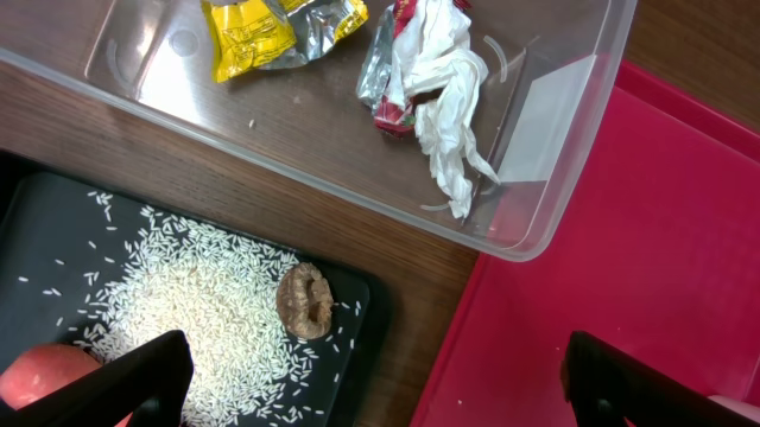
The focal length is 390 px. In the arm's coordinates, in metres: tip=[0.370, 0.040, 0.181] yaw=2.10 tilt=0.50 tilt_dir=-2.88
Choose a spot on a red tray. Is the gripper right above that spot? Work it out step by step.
Red tray: pixel (643, 278)
Going straight down, the gripper lands at: (341, 265)
Error right in the picture ≈ 0.254 m
Error up in the picture ≈ -0.012 m
Picture right, in the arm's axes = (cos(yaw), sin(yaw)) = (cos(2.10), sin(2.10)) = (-0.505, 0.863)
Picture up, in the arm's axes = (-sin(yaw), cos(yaw)) = (-0.863, -0.505)
Move = error right × picture right + error up × picture up = 0.254 × (-0.505, 0.863) + (-0.012) × (-0.863, -0.505) = (-0.118, 0.225) m
New position = tip + move = (0.370, 0.040) + (-0.118, 0.225) = (0.252, 0.265) m
Length of the move = √((-0.118)² + 0.225²) = 0.254 m
Lined up (within 0.02 m)? 0.254 ≥ 0.02, so no
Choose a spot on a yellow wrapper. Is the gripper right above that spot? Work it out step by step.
Yellow wrapper: pixel (252, 36)
Going straight down, the gripper lands at: (341, 265)
Error right in the picture ≈ -0.062 m
Error up in the picture ≈ 0.153 m
Picture right, in the arm's axes = (cos(yaw), sin(yaw)) = (cos(2.10), sin(2.10)) = (-0.505, 0.863)
Picture up, in the arm's axes = (-sin(yaw), cos(yaw)) = (-0.863, -0.505)
Move = error right × picture right + error up × picture up = -0.062 × (-0.505, 0.863) + 0.153 × (-0.863, -0.505) = (-0.101, -0.131) m
New position = tip + move = (0.370, 0.040) + (-0.101, -0.131) = (0.269, -0.091) m
Length of the move = √((-0.101)² + (-0.131)²) = 0.165 m
Lined up (within 0.02 m)? 0.165 ≥ 0.02, so no
